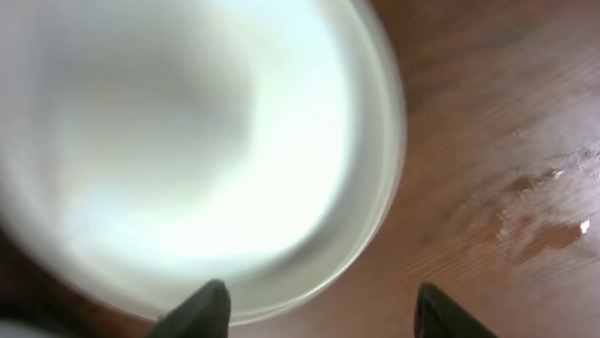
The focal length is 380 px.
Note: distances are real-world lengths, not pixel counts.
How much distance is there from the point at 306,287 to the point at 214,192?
71 mm

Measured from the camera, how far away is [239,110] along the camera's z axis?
17.8cm

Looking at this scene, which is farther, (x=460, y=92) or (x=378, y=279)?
(x=378, y=279)

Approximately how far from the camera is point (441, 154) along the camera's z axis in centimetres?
17.4

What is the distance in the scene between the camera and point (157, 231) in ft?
0.680

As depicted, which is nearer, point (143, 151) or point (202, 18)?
point (202, 18)

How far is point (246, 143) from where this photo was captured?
0.183 meters

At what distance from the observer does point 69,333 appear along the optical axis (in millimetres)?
253

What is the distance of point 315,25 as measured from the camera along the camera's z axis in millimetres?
161

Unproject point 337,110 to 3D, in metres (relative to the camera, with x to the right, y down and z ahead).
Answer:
(0.017, -0.026, 0.170)

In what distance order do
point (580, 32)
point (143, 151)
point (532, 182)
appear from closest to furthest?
point (580, 32) → point (532, 182) → point (143, 151)

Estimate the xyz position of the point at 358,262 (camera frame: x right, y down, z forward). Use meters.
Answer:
(0.031, 0.049, 0.201)

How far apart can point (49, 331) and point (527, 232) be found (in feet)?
0.923

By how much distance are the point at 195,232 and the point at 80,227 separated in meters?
0.060

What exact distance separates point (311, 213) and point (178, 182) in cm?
6.8

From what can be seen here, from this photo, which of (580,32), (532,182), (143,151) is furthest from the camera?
(143,151)

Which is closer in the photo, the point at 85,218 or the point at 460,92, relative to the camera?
the point at 460,92

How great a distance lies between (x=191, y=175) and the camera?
19.4 cm

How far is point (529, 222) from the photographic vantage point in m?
0.178

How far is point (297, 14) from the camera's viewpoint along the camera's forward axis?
0.160 m

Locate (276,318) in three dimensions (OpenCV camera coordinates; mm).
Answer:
(-13, 86, 222)

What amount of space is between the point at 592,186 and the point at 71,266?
26.7 centimetres

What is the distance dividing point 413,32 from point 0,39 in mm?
191
